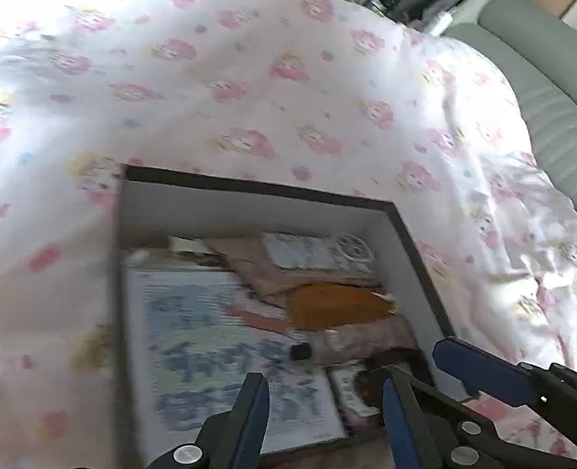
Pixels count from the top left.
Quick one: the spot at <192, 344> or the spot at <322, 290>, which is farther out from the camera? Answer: The spot at <322, 290>
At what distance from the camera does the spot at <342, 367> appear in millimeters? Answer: About 324 mm
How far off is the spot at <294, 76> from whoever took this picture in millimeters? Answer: About 716 mm
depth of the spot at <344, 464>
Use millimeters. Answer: About 291 mm
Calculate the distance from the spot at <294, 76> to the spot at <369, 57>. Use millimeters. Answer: About 219 mm
